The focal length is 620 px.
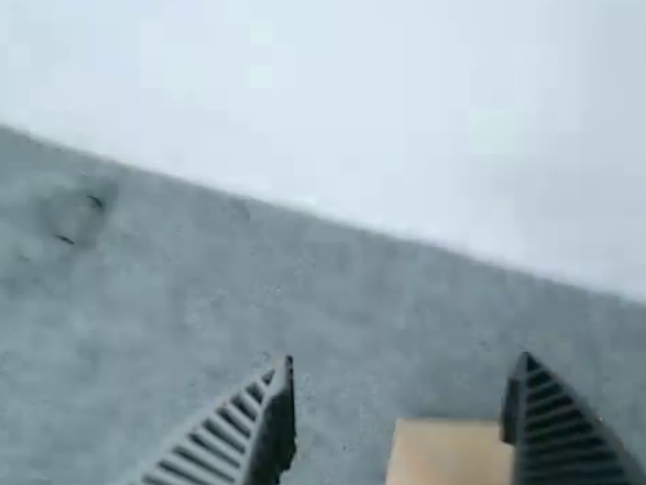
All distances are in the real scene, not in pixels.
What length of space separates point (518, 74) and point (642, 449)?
0.618 ft

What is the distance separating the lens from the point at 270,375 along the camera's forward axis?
0.120 meters

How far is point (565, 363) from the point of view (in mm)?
317

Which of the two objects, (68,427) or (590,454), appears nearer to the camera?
(590,454)

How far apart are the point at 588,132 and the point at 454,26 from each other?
8.1 centimetres

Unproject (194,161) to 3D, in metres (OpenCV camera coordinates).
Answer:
(-0.075, -0.048, 0.372)

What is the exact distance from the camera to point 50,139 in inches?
14.86

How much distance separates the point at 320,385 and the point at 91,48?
220mm

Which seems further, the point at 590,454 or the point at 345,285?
the point at 345,285

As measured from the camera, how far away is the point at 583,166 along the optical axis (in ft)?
0.984

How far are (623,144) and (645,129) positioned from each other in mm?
12

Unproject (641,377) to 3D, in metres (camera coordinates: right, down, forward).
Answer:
(0.165, 0.070, 0.314)

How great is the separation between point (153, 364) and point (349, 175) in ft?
0.482

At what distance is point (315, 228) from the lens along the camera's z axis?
0.358 meters

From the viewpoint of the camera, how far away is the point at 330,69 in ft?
1.007

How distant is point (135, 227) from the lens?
34.7cm

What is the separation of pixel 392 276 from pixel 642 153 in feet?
0.455

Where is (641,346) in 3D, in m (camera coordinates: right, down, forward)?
(0.171, 0.056, 0.324)

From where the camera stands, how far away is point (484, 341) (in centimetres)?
32.2

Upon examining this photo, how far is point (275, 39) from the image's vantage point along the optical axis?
0.304m

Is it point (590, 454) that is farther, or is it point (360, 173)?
point (360, 173)
